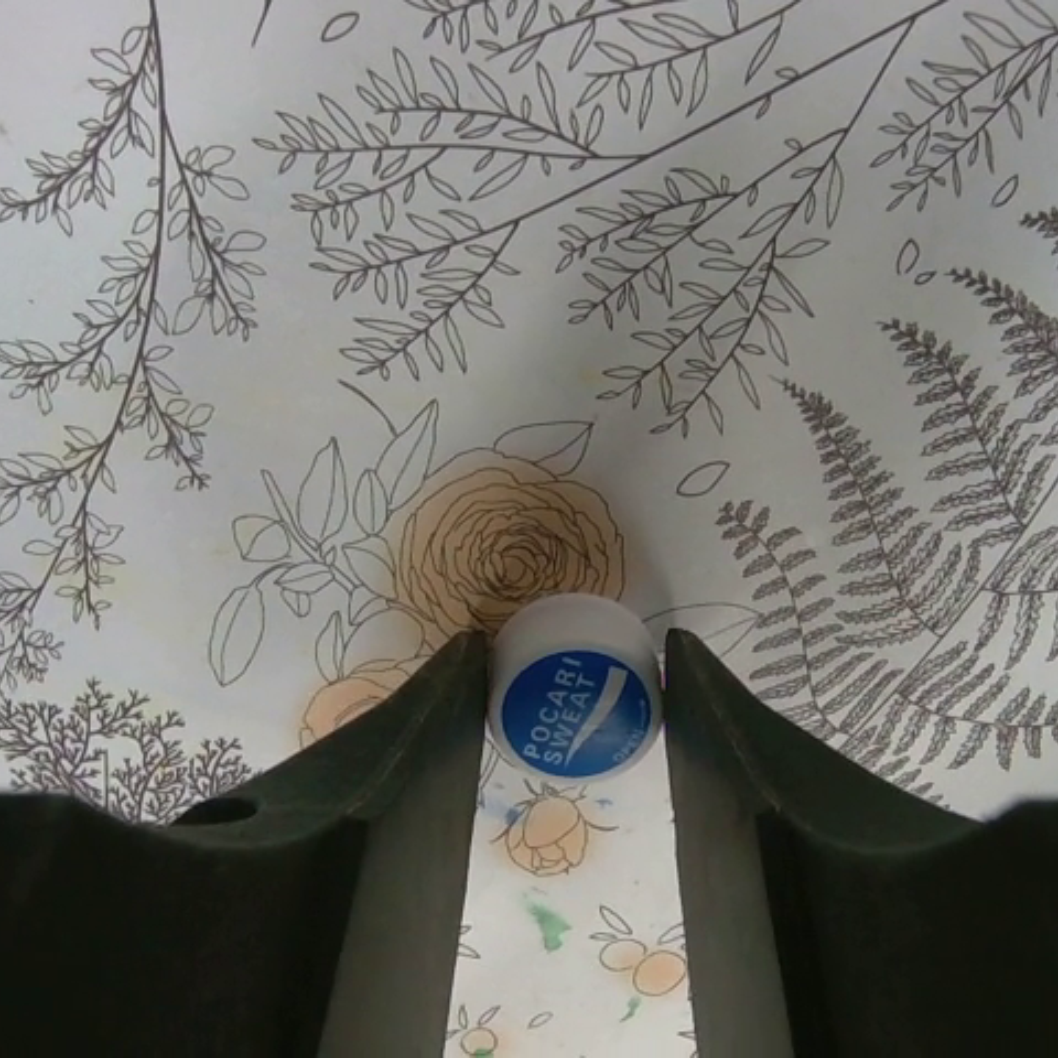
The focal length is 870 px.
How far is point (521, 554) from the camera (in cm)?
14.7
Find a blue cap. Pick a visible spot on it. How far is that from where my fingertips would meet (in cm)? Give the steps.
Where the fingertips would meet: at (574, 650), depth ≈ 14.9 cm
Blue cap: at (578, 710), depth ≈ 13.6 cm
Forward = object depth - fingertip depth = 13.6 - 14.9 = -1.3 cm
Right of the fingertips ≈ 0.1 cm
Down from the fingertips ≈ 0.8 cm
Straight-line distance = √(forward² + right² + down²) = √((-1.3)² + 0.1² + 0.8²) = 1.5 cm
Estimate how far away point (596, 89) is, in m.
0.121
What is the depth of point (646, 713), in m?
0.138
